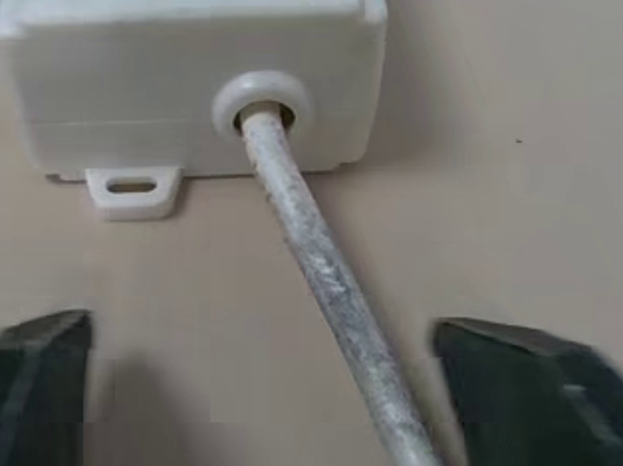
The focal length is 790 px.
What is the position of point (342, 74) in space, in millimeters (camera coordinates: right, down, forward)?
(4, -24, 122)

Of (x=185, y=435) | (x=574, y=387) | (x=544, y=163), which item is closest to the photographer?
(x=574, y=387)

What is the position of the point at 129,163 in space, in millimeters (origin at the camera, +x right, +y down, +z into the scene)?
(-31, -12, 129)

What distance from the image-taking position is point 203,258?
0.13 metres

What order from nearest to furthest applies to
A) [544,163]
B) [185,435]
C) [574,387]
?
[574,387] < [185,435] < [544,163]

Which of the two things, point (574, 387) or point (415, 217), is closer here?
point (574, 387)

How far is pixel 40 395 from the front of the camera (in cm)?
7.2

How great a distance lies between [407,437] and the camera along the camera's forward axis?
0.10 m

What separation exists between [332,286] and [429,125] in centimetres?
5.1

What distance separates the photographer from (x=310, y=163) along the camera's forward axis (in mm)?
135

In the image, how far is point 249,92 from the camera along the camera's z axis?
119mm

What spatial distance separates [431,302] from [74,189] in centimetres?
6.3

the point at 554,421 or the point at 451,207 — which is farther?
the point at 451,207

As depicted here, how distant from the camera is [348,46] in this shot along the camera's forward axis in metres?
0.12

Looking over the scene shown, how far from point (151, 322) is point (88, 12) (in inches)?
1.83

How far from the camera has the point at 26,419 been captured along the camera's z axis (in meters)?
0.07

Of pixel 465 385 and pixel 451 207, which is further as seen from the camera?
pixel 451 207

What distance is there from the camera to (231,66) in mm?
117

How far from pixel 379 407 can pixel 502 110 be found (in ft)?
0.25

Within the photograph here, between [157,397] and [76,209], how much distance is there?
3.9cm

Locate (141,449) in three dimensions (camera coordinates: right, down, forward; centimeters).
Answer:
(-2.3, 2.9, 10.3)

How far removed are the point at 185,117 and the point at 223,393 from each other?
44mm

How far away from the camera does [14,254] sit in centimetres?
12.3
